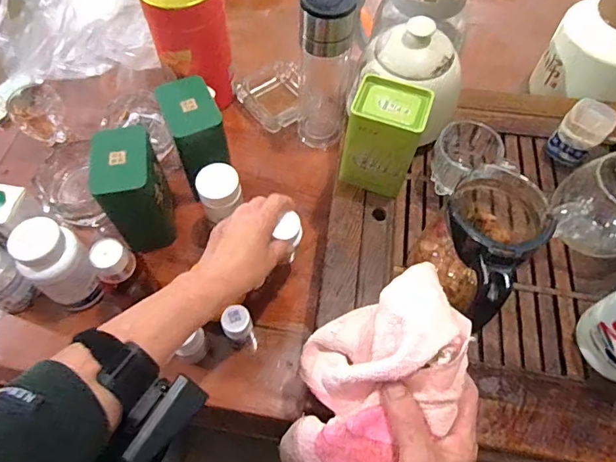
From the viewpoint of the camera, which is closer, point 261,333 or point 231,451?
point 261,333

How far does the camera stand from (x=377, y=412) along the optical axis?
338mm

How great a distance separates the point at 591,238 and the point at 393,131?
258 millimetres

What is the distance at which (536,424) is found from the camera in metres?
0.433

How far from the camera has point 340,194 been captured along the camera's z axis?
0.543 metres

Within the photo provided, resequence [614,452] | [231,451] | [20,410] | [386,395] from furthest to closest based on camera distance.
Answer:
[231,451], [614,452], [386,395], [20,410]

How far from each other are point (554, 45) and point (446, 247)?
0.394 metres

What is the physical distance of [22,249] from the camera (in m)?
0.440

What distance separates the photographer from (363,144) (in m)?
0.486

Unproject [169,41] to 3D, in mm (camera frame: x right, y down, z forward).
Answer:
(-179, -246, 565)

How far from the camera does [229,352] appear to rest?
53.3cm

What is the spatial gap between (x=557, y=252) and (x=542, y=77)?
0.969 feet

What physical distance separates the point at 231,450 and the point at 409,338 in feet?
2.236

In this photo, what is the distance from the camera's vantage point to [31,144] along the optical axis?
2.180 ft

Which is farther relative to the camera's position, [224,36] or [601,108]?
[224,36]

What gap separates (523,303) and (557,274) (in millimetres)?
55

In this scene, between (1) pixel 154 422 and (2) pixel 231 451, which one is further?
(2) pixel 231 451

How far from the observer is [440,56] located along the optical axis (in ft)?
1.626

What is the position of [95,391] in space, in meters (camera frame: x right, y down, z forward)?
(-0.144, 0.107, 0.306)

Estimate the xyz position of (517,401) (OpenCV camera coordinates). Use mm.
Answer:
(193, 157, 442)

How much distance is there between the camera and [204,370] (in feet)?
1.725

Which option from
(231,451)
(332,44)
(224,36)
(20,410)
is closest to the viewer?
(20,410)

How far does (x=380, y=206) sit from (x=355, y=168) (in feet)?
0.189
